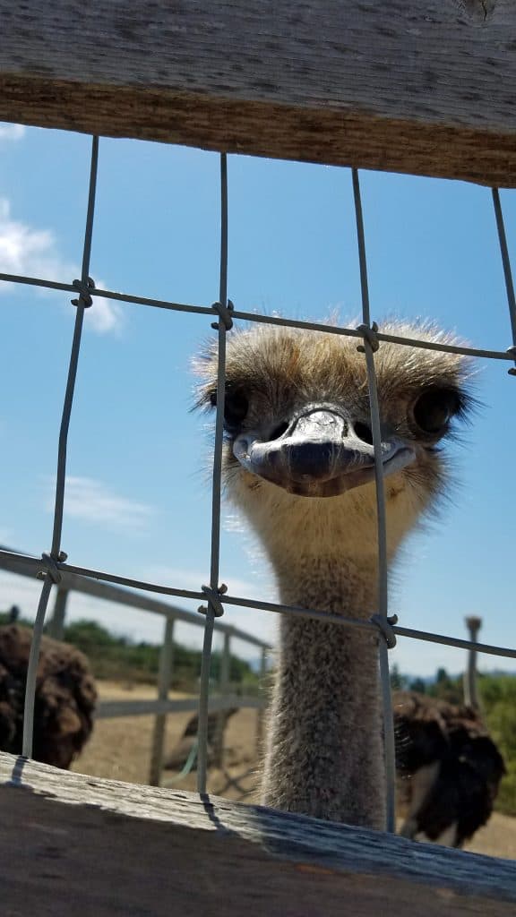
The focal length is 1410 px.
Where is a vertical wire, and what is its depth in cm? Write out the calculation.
Pixel: (379, 522)
Edge pixels: (356, 174), (393, 829)
Size in pixels = √((393 - 356)² + (829 - 174)²) = 656 px
Physical size ≈ 35.0 cm
Distance = focal length × physical size / size in pixels = 1410 × 35.0 / 656 = 75.2 cm
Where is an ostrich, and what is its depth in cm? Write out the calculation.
Pixel: (329, 533)
Edge pixels: (325, 815), (336, 335)
Size in pixels = √((336 - 325)² + (815 - 335)²) = 480 px
Physical size ≈ 40.6 cm
Distance = focal length × physical size / size in pixels = 1410 × 40.6 / 480 = 119.3 cm
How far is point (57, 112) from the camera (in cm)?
80.7
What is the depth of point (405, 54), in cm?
79.5
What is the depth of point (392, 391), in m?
1.25
